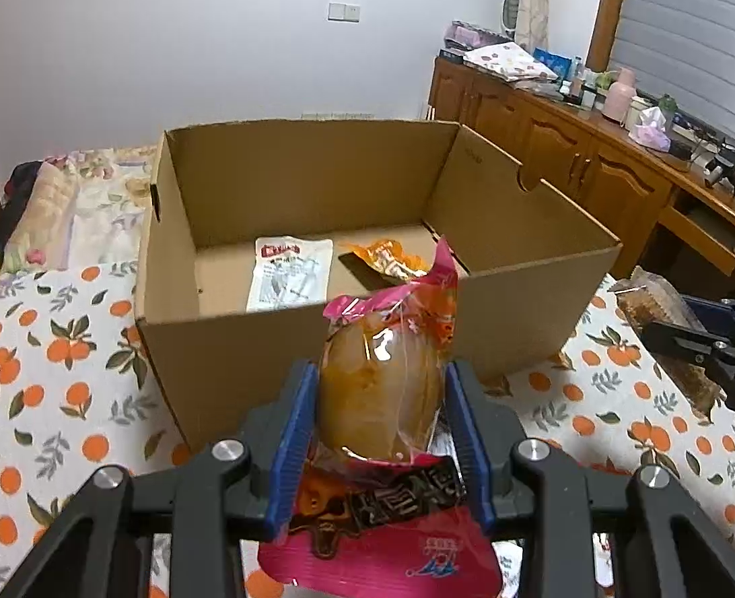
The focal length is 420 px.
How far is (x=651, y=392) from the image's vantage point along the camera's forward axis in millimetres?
310

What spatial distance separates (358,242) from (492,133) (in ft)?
5.508

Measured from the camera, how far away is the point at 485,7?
1.899m

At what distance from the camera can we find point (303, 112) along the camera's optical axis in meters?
2.008

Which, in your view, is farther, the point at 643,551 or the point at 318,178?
the point at 318,178

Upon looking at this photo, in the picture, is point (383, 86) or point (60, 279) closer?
point (60, 279)

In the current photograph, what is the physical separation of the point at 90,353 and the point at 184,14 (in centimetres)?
185.0

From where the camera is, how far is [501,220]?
367 mm

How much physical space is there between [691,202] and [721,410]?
115.7 centimetres

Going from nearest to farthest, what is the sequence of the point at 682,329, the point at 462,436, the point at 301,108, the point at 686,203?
the point at 462,436
the point at 682,329
the point at 686,203
the point at 301,108

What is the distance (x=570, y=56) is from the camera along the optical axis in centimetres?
163.8

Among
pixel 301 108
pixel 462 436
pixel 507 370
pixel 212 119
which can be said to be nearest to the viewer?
pixel 462 436

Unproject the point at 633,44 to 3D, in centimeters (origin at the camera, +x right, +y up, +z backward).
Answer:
(123.1, 115.1, -134.6)

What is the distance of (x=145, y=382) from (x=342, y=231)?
25.7 cm

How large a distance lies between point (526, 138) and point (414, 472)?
181.0 cm

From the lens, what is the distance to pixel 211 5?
1436 millimetres

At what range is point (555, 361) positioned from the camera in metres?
0.331

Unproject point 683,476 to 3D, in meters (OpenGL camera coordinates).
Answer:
(0.254, -0.153, -0.242)

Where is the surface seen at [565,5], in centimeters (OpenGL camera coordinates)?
(100.9, 148.3, -153.6)

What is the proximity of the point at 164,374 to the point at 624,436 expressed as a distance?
325mm

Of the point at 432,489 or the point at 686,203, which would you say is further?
the point at 686,203

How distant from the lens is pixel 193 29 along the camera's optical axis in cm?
148.1

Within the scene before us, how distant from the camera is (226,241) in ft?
1.283
